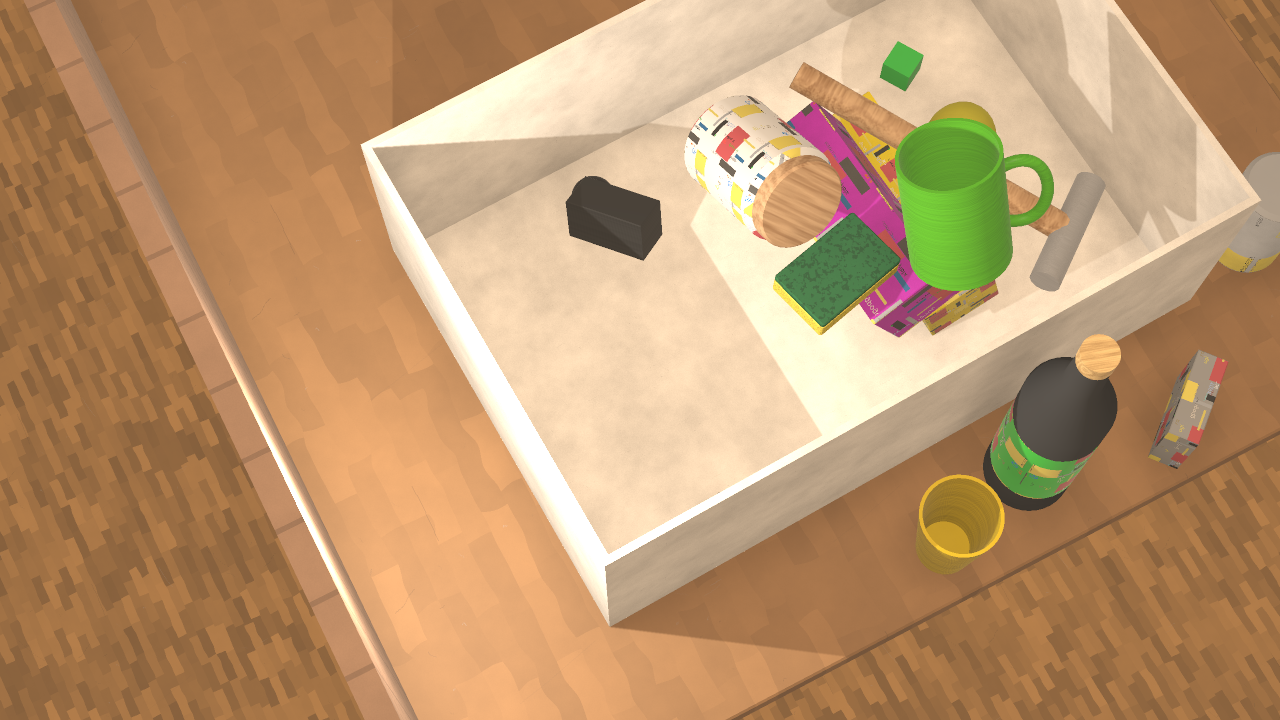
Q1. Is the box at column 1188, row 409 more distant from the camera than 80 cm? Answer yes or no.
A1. Yes.

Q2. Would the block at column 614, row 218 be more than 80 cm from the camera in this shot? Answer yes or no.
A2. Yes.

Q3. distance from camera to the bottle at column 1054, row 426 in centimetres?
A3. Looking through the camera, the bottle at column 1054, row 426 is about 155 cm away.

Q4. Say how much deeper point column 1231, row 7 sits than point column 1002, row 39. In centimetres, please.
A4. Point column 1231, row 7 sits deeper in the scene than point column 1002, row 39, by 106 cm.

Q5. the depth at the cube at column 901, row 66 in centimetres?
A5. The camera depth at the cube at column 901, row 66 is 184 cm.

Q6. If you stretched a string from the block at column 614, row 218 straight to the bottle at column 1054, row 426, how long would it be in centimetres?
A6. The block at column 614, row 218 and the bottle at column 1054, row 426 are 42 cm apart.

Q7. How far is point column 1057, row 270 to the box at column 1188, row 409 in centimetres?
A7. From point column 1057, row 270 to the box at column 1188, row 409 it is 16 cm.

